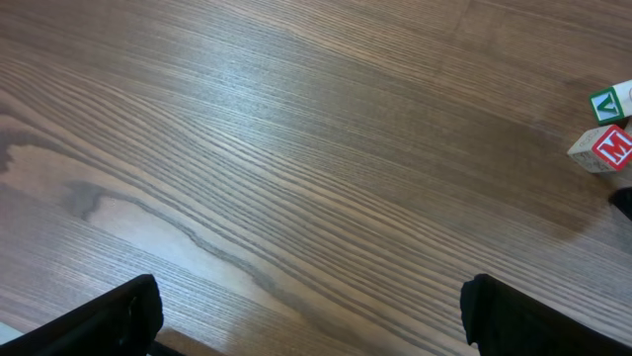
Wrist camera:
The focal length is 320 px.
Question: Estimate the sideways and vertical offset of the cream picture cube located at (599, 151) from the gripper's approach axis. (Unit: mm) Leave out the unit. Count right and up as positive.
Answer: 245, -28

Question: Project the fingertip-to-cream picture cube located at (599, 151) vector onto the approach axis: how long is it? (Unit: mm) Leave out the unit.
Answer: 187

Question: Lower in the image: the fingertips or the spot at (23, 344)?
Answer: the spot at (23, 344)

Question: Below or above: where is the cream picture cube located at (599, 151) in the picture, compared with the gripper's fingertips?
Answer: above

